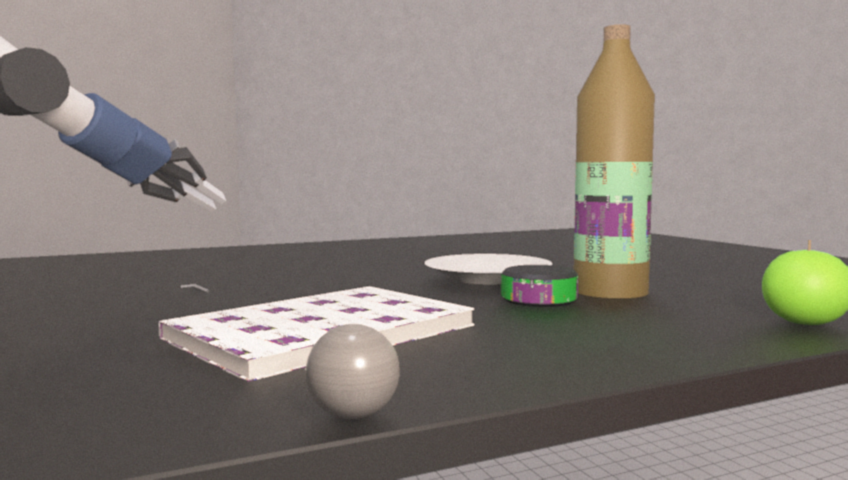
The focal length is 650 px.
> Measure how much further back the bottle at column 614, row 173 is relative to the ball at column 352, row 371.
~36.5 cm
> Measure how much further back the can at column 540, row 285 is relative to the spot at column 123, row 453.
~34.7 cm
> Measure how much further back the spot at column 531, row 40 is relative to the spot at column 390, row 319.
~317.9 cm
> Measure how much further back the spot at column 167, row 55 is relative to the book at column 301, row 323.
~318.9 cm
